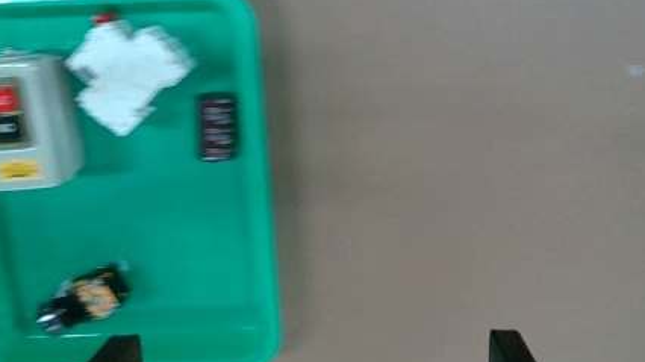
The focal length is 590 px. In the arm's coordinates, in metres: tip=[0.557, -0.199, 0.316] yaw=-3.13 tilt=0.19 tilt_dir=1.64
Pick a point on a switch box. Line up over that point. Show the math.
Switch box: pixel (20, 108)
Going straight down, the gripper lands at: (338, 90)
Offset right in the image ≈ -0.229 m
Offset up in the image ≈ 0.003 m
Image right, in the arm's axes = (cos(yaw), sin(yaw)) = (cos(-3.13), sin(-3.13)) = (-1.000, -0.012)
Image up, in the arm's axes = (-sin(yaw), cos(yaw)) = (0.012, -1.000)
Move = offset right * image right + offset up * image up = -0.229 * (-1.000, -0.012) + 0.003 * (0.012, -1.000) = (0.229, 0.000) m
Target = tip + move = (0.557, -0.199) + (0.229, 0.000) = (0.786, -0.199) m
Length of the move = sqrt(0.229^2 + 0.000^2) = 0.229 m
Lined up to begin with (within 0.02 m)? 0.229 >= 0.02, so no
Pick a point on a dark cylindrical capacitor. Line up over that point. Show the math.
Dark cylindrical capacitor: pixel (218, 106)
Going straight down, the gripper lands at: (338, 90)
Offset right in the image ≈ -0.091 m
Offset up in the image ≈ -0.005 m
Image right, in the arm's axes = (cos(yaw), sin(yaw)) = (cos(-3.13), sin(-3.13)) = (-1.000, -0.012)
Image up, in the arm's axes = (-sin(yaw), cos(yaw)) = (0.012, -1.000)
Move = offset right * image right + offset up * image up = -0.091 * (-1.000, -0.012) + (-0.005) * (0.012, -1.000) = (0.091, 0.006) m
Target = tip + move = (0.557, -0.199) + (0.091, 0.006) = (0.648, -0.193) m
Length of the move = sqrt(0.091^2 + 0.006^2) = 0.091 m
Lined up to begin with (within 0.02 m)? 0.091 >= 0.02, so no
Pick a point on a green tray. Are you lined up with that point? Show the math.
Green tray: pixel (188, 220)
Going straight down, the gripper lands at: (338, 90)
Offset right in the image ≈ -0.130 m
Offset up in the image ≈ -0.110 m
Image right, in the arm's axes = (cos(yaw), sin(yaw)) = (cos(-3.13), sin(-3.13)) = (-1.000, -0.012)
Image up, in the arm's axes = (-sin(yaw), cos(yaw)) = (0.012, -1.000)
Move = offset right * image right + offset up * image up = -0.130 * (-1.000, -0.012) + (-0.110) * (0.012, -1.000) = (0.129, 0.112) m
Target = tip + move = (0.557, -0.199) + (0.129, 0.112) = (0.686, -0.087) m
Length of the move = sqrt(0.129^2 + 0.112^2) = 0.171 m
Lined up (within 0.02 m)? 0.171 >= 0.02, so no
